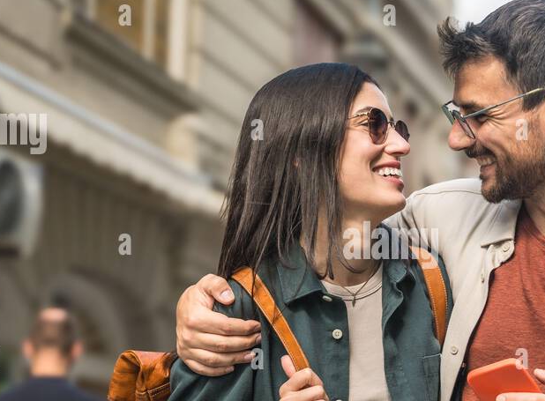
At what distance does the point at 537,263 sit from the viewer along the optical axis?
2.61 metres

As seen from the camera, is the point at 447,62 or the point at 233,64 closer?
the point at 447,62

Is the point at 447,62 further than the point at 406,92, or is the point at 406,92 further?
the point at 406,92

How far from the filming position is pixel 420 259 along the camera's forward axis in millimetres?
2670

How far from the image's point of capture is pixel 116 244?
33.8 ft

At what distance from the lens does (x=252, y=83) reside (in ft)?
41.4

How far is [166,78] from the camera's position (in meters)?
10.9

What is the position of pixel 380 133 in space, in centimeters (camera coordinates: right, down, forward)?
(21, -13, 255)

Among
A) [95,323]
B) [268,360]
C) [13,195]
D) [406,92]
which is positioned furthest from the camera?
[406,92]

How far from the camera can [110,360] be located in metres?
10.7

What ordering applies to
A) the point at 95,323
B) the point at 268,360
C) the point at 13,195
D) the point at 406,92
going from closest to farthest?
the point at 268,360 < the point at 13,195 < the point at 95,323 < the point at 406,92

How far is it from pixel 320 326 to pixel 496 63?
68 centimetres

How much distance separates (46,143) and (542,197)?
6.25 m

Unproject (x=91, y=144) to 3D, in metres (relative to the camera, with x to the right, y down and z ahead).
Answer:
(-1.20, -0.36, 8.76)

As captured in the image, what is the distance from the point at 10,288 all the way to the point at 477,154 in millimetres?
6569

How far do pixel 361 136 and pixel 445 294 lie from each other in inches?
15.1

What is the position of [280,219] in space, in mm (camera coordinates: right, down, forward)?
(16, 36, 2528)

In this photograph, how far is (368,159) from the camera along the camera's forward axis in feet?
8.29

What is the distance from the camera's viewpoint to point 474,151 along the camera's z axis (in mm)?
2650

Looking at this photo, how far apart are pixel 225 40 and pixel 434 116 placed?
8.31 meters

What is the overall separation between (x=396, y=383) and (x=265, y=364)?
0.84ft

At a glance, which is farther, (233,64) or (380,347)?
(233,64)

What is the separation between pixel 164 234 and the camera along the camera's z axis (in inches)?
434
